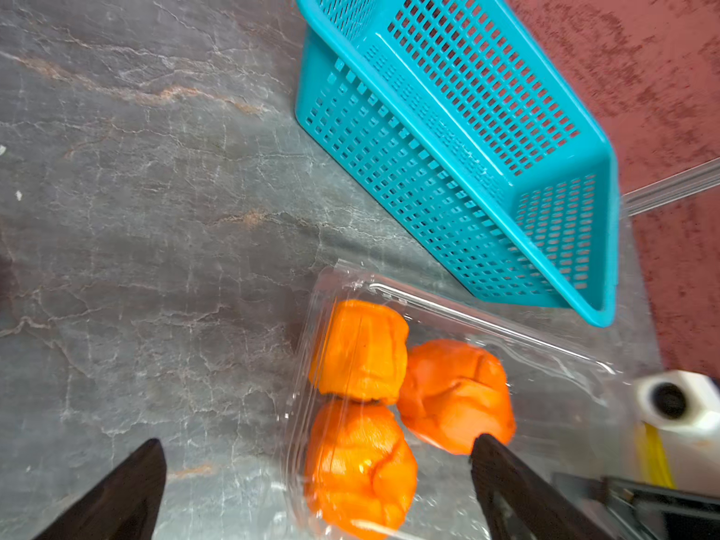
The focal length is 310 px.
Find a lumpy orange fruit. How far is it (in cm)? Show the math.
Position in the image: (358, 368)
Edges: (321, 342), (406, 361)
Span in the image = sqrt((406 - 321)**2 + (361 - 342)**2) = 87 px
Real span ~ 5.7 cm
Depth = focal length * real span / span in the image = 310 * 5.7 / 87 = 20.3 cm
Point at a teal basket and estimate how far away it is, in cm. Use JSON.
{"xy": [438, 105], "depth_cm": 41.0}
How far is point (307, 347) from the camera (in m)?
0.248
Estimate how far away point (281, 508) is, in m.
0.210
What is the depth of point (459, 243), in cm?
28.9
